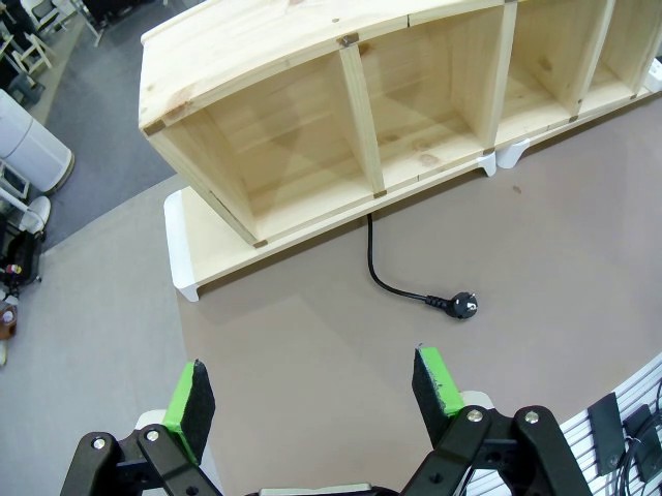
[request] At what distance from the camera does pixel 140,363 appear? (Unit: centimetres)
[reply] roughly 120.5cm
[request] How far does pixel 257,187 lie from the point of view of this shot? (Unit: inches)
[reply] roughly 23.0in
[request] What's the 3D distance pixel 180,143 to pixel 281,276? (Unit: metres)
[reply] roughly 0.290m
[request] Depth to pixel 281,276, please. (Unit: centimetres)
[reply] roughly 59.2cm
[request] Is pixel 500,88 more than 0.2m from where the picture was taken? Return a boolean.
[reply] true
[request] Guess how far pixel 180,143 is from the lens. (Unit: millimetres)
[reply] roughly 357mm
